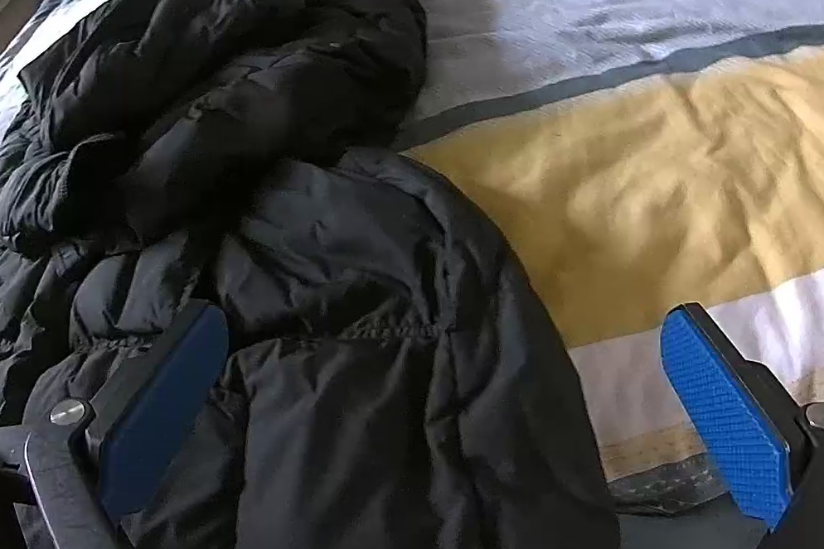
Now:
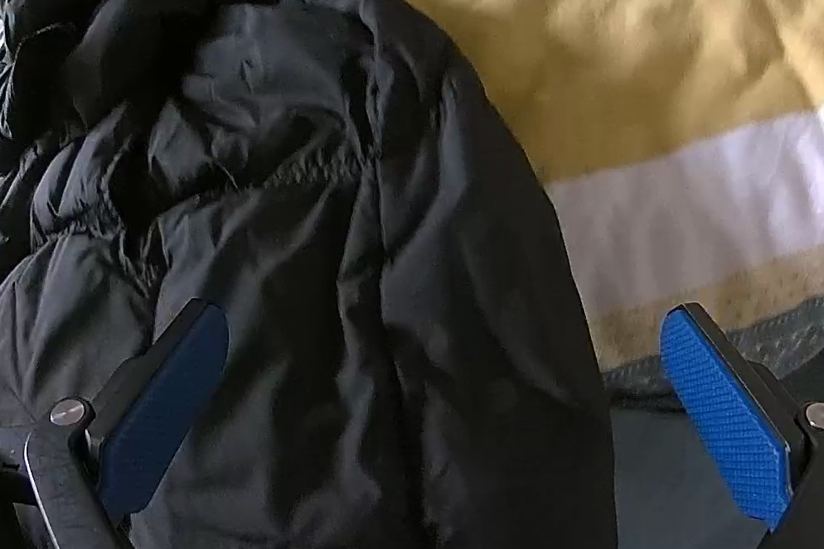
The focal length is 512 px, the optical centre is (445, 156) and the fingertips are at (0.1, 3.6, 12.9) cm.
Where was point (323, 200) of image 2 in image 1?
[402, 357]
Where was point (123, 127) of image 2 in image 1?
[188, 258]
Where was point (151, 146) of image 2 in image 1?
[221, 282]
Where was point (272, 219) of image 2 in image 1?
[362, 372]
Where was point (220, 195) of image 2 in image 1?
[298, 339]
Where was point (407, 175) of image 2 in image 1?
[475, 346]
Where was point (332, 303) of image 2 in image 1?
[420, 437]
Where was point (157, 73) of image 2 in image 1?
[212, 204]
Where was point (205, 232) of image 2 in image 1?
[300, 376]
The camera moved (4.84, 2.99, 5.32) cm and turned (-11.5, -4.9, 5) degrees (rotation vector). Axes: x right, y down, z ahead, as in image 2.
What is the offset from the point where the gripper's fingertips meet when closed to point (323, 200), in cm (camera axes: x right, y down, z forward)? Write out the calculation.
In image 1: (402, 357)
Lens distortion: small
Corrected for the turn = (402, 357) rotated by (11.5, 4.9, -5) degrees = (459, 246)
Shift in x = 459 - 323 = 136 px
Pixels from centre = 459 - 445 = 14 px
Depth = (focal length * move right - pixels from centre * move ahead) / shift = (512 * 4.84 - 14 * 5.32) / 136 = (2478.08 - 74.48) / 136 = 2403.6 / 136 = 17.7 cm
Right of the camera = (x - centre x) * depth / focal length = (323 - 445) * 17.7 / 512 = -4.2 cm
Down from the camera = (y - centre y) * depth / focal length = (200 - 156) * 17.7 / 512 = 1.5 cm
From the fingertips = (right, down, depth) - fingertips = (-4.2, 1.5, 17.7) - (0.1, 3.6, 12.9) = (-4.3, -2.1, 4.8) cm
Would closing now pinch that exact spot? no
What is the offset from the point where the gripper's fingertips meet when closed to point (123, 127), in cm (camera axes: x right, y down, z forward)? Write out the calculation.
In image 1: (188, 258)
Lens distortion: too large to triangulate
Depth: about 22.9 cm
Right of the camera: about -16.9 cm
Down from the camera: about -1.5 cm
From the fingertips = (right, down, depth) - fingertips = (-16.9, -1.5, 22.9) - (0.1, 3.6, 12.9) = (-17.0, -5.1, 10.0) cm
Would closing now pinch that exact spot? no
